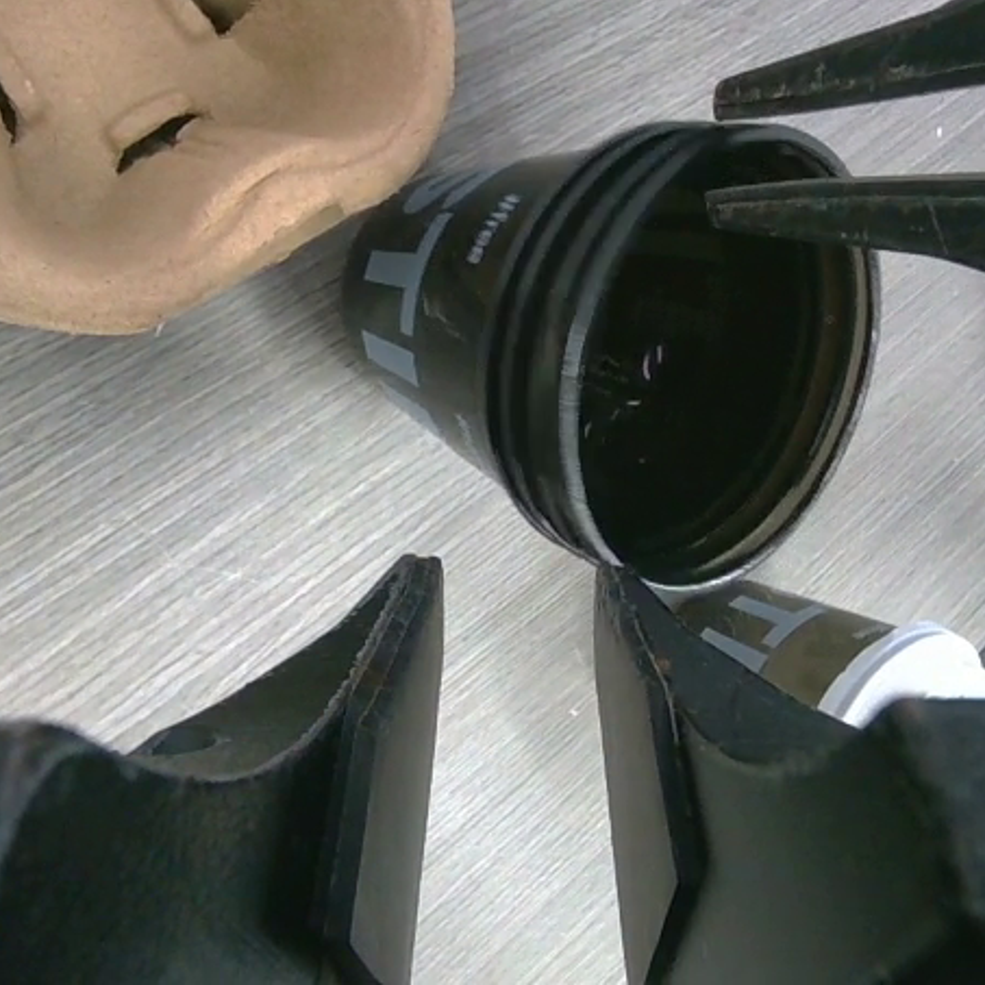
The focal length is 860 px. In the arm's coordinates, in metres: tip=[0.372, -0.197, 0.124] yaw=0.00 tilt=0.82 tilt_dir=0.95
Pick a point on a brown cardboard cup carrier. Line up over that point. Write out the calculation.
Brown cardboard cup carrier: at (90, 131)
Spot straight below the gripper: (310, 452)
Offset right in the picture ~ -0.052 m
Offset up in the picture ~ 0.077 m
Picture right, in the arm's axes = (cos(yaw), sin(yaw)) = (cos(0.00), sin(0.00)) = (1.000, 0.000)
Picture up, in the arm's axes = (-sin(yaw), cos(yaw)) = (0.000, 1.000)
Move = offset right * picture right + offset up * picture up = -0.052 * (1.000, 0.000) + 0.077 * (0.000, 1.000) = (-0.052, 0.077) m
New position = tip + move = (0.372, -0.197) + (-0.052, 0.077) = (0.320, -0.120) m
Length of the move = sqrt((-0.052)**2 + 0.077**2) = 0.093 m
Lined up to begin with (within 0.02 m)? 0.093 >= 0.02, so no
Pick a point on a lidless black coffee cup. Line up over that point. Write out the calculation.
Lidless black coffee cup: at (651, 370)
Spot straight below the gripper: (310, 452)
Offset right in the picture ~ 0.060 m
Offset up in the picture ~ 0.027 m
Picture right, in the arm's axes = (cos(yaw), sin(yaw)) = (cos(0.00), sin(0.00)) = (1.000, 0.000)
Picture up, in the arm's axes = (-sin(yaw), cos(yaw)) = (0.000, 1.000)
Move = offset right * picture right + offset up * picture up = 0.060 * (1.000, 0.000) + 0.027 * (0.000, 1.000) = (0.060, 0.027) m
New position = tip + move = (0.372, -0.197) + (0.060, 0.027) = (0.432, -0.170) m
Length of the move = sqrt(0.060**2 + 0.027**2) = 0.066 m
Lined up to begin with (within 0.02 m)? 0.066 >= 0.02, so no
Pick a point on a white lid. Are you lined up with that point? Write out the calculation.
White lid: at (920, 659)
Spot straight below the gripper: (310, 452)
Offset right in the picture ~ 0.154 m
Offset up in the picture ~ -0.065 m
Picture right, in the arm's axes = (cos(yaw), sin(yaw)) = (cos(0.00), sin(0.00)) = (1.000, 0.000)
Picture up, in the arm's axes = (-sin(yaw), cos(yaw)) = (0.000, 1.000)
Move = offset right * picture right + offset up * picture up = 0.154 * (1.000, 0.000) + (-0.065) * (0.000, 1.000) = (0.154, -0.065) m
New position = tip + move = (0.372, -0.197) + (0.154, -0.065) = (0.526, -0.262) m
Length of the move = sqrt(0.154**2 + (-0.065)**2) = 0.167 m
Lined up (within 0.02 m)? 0.167 >= 0.02, so no
